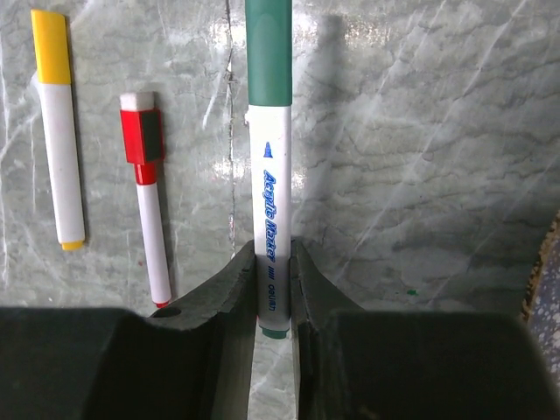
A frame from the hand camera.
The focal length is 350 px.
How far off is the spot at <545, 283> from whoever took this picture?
10.0 cm.

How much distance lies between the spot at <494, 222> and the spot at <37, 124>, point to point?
22.5 cm.

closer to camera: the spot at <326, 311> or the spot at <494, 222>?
The spot at <326, 311>.

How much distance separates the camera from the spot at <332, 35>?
11.7 cm.

